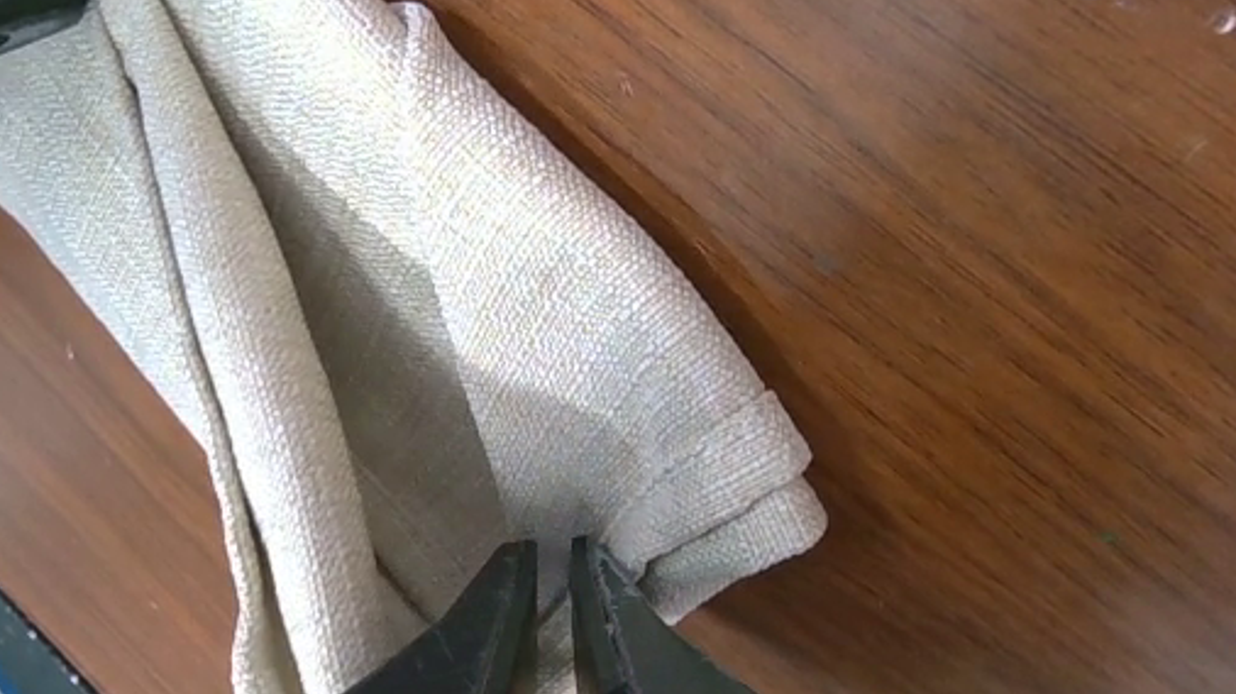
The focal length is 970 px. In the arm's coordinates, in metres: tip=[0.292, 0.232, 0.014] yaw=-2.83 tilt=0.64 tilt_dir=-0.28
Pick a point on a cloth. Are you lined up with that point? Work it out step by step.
Cloth: at (428, 355)
Where the gripper would land if lowered vertically: (555, 560)
Error right in the picture ≈ -0.023 m
Error up in the picture ≈ 0.029 m
Picture right, in the arm's axes = (cos(yaw), sin(yaw)) = (cos(-2.83), sin(-2.83)) = (-0.952, -0.307)
Picture up, in the arm's axes = (-sin(yaw), cos(yaw)) = (0.307, -0.952)
Move = error right × picture right + error up × picture up = -0.023 × (-0.952, -0.307) + 0.029 × (0.307, -0.952) = (0.031, -0.021) m
Goal = tip + move = (0.292, 0.232) + (0.031, -0.021) = (0.323, 0.211) m
Length of the move = √(0.031² + (-0.021)²) = 0.037 m
Lined up (within 0.02 m)? 0.037 ≥ 0.02, so no
